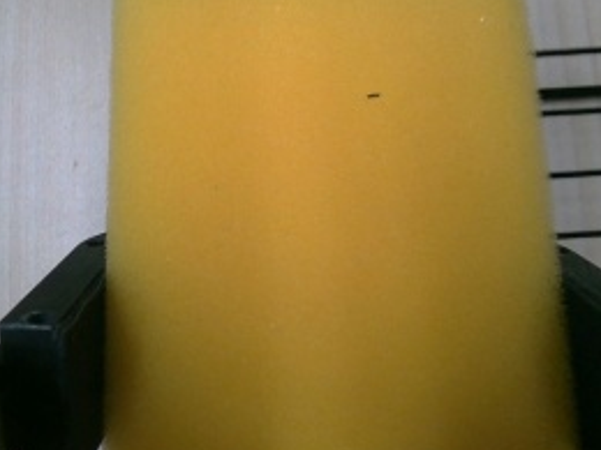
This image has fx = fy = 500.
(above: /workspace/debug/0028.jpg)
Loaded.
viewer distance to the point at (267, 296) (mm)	74
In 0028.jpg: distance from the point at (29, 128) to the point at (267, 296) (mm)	138
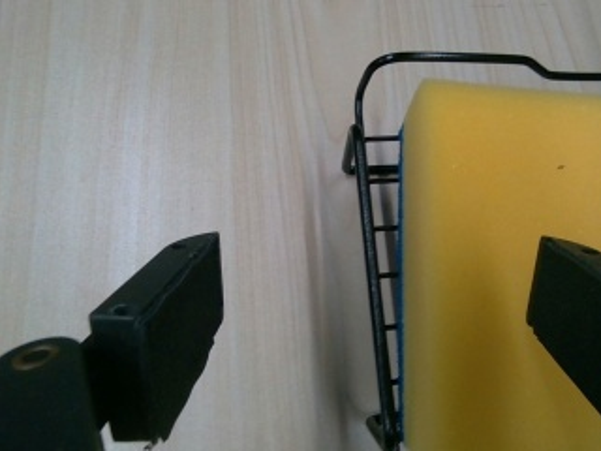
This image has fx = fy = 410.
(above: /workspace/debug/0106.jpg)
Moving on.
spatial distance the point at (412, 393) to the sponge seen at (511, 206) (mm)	63
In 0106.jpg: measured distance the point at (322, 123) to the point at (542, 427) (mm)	145
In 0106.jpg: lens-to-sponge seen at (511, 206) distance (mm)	118
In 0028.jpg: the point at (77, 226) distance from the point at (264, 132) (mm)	119
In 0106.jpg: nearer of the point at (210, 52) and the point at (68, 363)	point at (68, 363)
